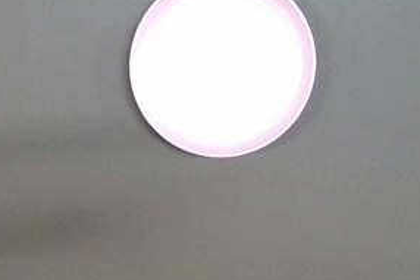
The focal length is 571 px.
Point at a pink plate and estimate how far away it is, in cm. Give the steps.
Pixel: (221, 65)
Edges: (128, 64), (316, 64)
Size in pixels = 316 - 128 = 188 px
True size ≈ 19.9 cm
Depth = focal length * true size / size in pixels = 571 * 19.9 / 188 = 60.4 cm
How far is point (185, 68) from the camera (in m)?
0.62
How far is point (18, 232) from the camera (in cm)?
67.4
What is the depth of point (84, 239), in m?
0.67
